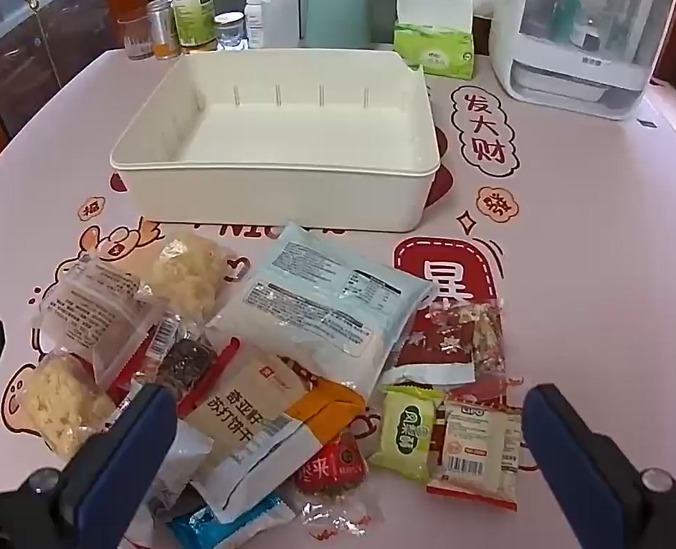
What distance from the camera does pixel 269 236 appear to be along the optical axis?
1.412 ft

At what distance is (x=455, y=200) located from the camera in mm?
462

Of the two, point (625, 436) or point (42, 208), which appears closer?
point (625, 436)

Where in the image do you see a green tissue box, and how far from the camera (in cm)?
[434,45], 59.8 cm

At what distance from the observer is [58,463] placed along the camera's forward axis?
28.4cm

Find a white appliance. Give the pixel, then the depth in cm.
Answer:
[576, 28], 48.7 cm

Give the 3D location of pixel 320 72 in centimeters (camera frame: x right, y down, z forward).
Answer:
(-2.4, -26.2, 52.7)

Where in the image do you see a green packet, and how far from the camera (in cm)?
[406,426], 30.0 cm

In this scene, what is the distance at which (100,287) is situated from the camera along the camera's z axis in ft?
1.110

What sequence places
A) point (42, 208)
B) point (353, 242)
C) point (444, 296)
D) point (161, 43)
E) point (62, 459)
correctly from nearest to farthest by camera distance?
point (62, 459), point (444, 296), point (353, 242), point (42, 208), point (161, 43)

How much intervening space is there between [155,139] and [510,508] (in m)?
0.502

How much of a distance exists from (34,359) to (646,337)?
1.950 ft

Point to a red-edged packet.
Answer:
(481, 449)

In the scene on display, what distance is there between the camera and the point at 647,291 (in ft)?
1.266

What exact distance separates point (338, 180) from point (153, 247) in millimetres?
203

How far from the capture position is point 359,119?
550 mm

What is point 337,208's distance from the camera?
40.5 centimetres

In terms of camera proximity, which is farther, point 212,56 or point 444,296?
point 212,56

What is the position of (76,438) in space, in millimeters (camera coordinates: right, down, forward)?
(-200, 126, 274)

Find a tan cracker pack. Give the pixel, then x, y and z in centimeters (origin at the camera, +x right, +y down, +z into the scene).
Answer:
(246, 414), at (-6.7, 10.3, 30.7)

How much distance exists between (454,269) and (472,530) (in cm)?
23.6

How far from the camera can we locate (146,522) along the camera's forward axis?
23.4cm

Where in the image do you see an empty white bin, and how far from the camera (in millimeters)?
(275, 198), 400 millimeters
